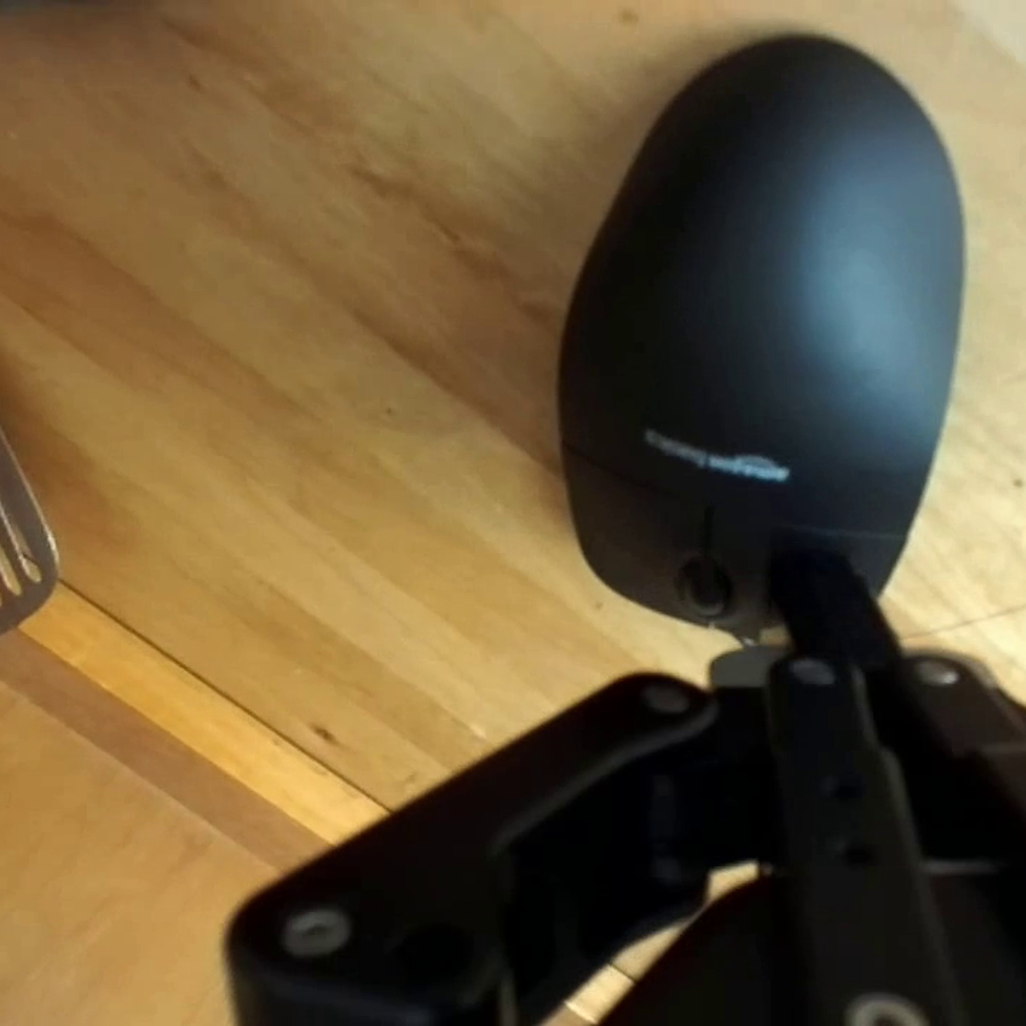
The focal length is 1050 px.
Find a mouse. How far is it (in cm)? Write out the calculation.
Pixel: (768, 285)
Edges: (573, 294), (954, 368)
Size in pixels = √((954 - 573)² + (368 - 294)²) = 388 px
Actual size ≈ 5.7 cm
Depth = focal length · actual size / size in pixels = 1050 · 5.7 / 388 = 15.4 cm
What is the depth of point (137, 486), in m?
0.269
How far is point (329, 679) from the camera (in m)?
0.293
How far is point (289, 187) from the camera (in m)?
0.193
